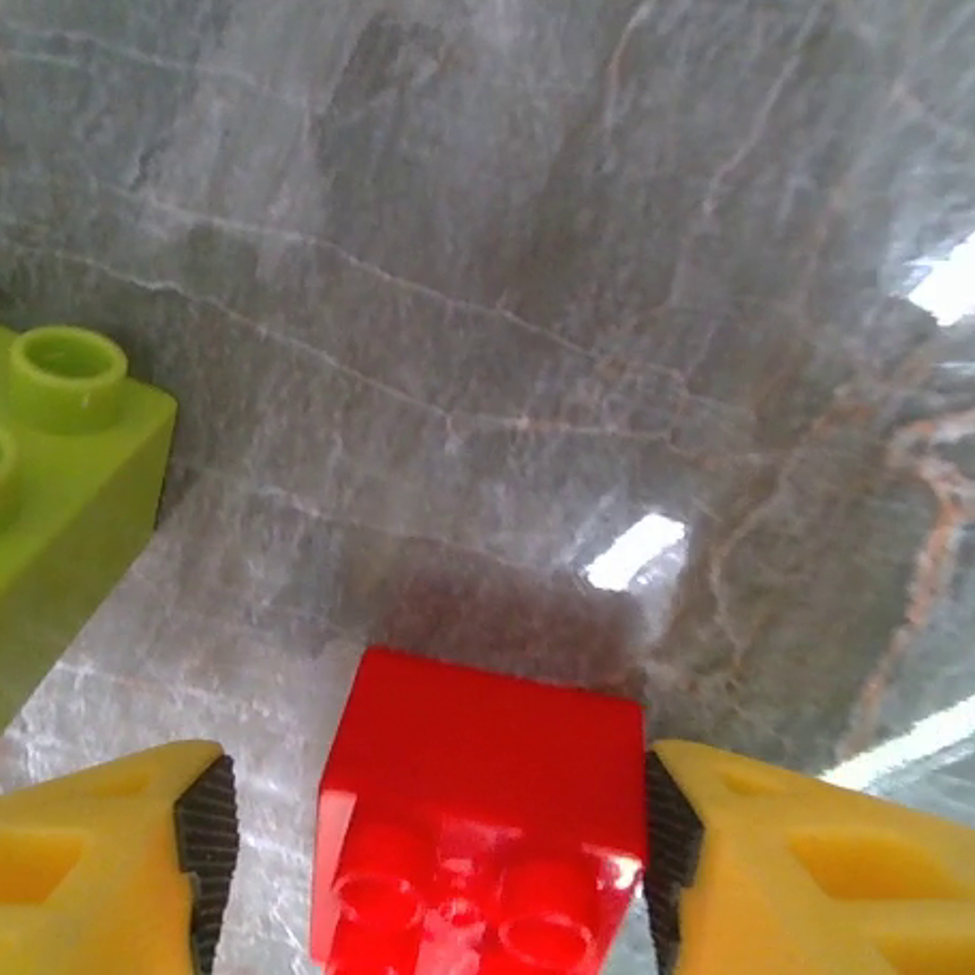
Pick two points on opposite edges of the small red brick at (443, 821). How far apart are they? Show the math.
Physical span ≈ 3.0 cm
Opposite edges: (320, 814), (645, 833)
Apparent span = √((645 − 320)² + (833 − 814)²) = 326 px
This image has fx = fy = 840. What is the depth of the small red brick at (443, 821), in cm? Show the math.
Distance from the camera = focal length × physical span ÷ apparent span = 840 × 3.0 ÷ 326 = 7.7 cm
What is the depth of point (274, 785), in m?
0.111
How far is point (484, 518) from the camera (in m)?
0.082
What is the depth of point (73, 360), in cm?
7.4
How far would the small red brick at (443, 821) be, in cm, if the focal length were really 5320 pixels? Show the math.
Distance from the camera = focal length × physical span ÷ apparent span = 5320 × 3.0 ÷ 326 = 49.0 cm
